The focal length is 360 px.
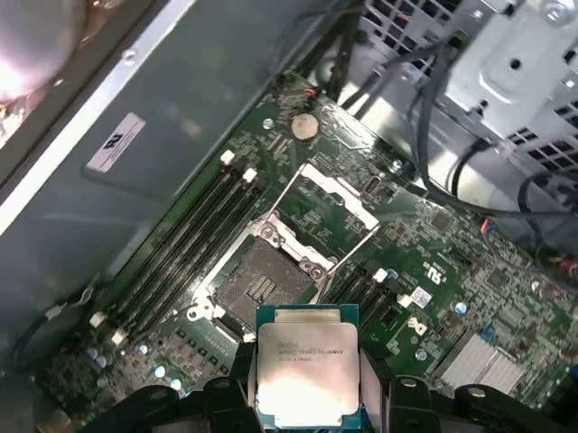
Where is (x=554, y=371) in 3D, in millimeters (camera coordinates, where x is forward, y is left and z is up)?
(258, -195, -110)

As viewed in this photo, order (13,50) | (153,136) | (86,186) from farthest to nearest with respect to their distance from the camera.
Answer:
1. (13,50)
2. (153,136)
3. (86,186)

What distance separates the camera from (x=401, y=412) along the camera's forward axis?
95 mm

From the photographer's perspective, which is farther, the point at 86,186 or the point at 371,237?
the point at 371,237

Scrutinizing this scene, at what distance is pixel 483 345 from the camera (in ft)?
0.820

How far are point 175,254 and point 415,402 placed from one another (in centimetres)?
20.5

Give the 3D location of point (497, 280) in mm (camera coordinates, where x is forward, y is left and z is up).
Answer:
(261, -155, -44)

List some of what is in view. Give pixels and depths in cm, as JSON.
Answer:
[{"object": "cpu cover", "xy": [355, 206], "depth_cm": 26.6}]

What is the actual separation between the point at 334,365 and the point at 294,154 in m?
0.162

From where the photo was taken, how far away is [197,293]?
264 millimetres

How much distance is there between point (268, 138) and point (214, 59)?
96mm

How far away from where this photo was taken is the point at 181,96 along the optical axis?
0.586 ft

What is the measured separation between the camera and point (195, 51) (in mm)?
159

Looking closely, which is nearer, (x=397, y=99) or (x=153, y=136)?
(x=153, y=136)

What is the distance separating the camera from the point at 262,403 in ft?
0.498

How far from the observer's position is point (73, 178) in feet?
0.496

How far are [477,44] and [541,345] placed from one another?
21.5 cm

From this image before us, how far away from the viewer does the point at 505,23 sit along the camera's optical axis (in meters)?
0.187
